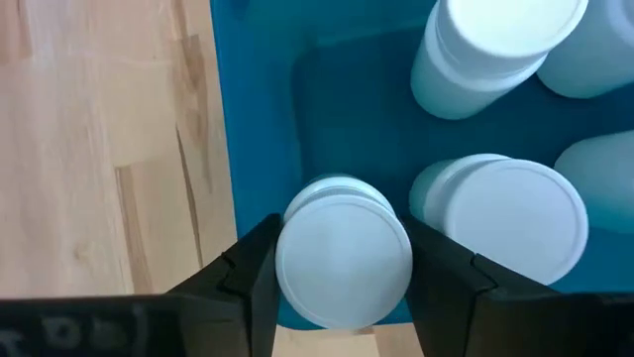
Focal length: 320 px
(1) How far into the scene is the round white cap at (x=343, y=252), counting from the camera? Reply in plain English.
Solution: From where the picture was taken, the round white cap at (x=343, y=252) is about 3.4 inches away.
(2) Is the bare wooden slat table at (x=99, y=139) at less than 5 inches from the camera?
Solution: no
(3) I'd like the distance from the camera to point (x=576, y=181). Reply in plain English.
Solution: The distance from the camera to point (x=576, y=181) is 5.5 inches.
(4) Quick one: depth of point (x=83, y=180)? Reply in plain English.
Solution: Judging by eye, point (x=83, y=180) is 7.6 inches from the camera.
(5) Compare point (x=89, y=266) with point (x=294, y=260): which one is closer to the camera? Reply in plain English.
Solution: Between point (x=294, y=260) and point (x=89, y=266), the nearer to the camera turns out to be point (x=294, y=260).
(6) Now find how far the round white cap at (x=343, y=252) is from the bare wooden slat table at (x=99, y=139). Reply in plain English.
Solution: The bare wooden slat table at (x=99, y=139) and the round white cap at (x=343, y=252) are 7.1 inches apart.
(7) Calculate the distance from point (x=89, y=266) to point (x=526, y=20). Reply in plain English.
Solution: Between point (x=89, y=266) and point (x=526, y=20), the distance is 9.5 inches.
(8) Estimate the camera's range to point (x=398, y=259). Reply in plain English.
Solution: In this image, the depth of point (x=398, y=259) is roughly 3.4 inches.
